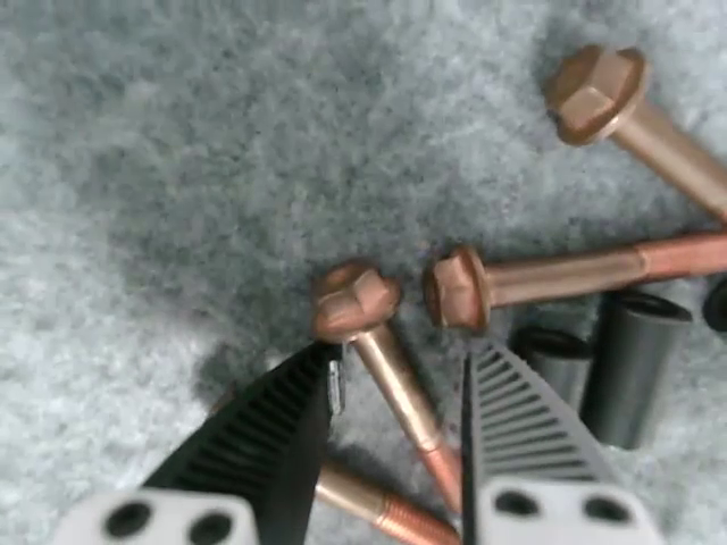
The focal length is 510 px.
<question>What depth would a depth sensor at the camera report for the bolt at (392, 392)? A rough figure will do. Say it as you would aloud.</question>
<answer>one hundred fifteen millimetres</answer>
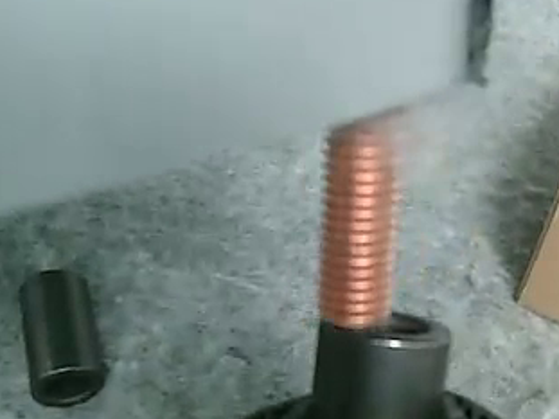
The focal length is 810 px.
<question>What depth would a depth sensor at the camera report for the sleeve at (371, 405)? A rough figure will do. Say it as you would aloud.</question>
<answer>one hundred seven millimetres</answer>
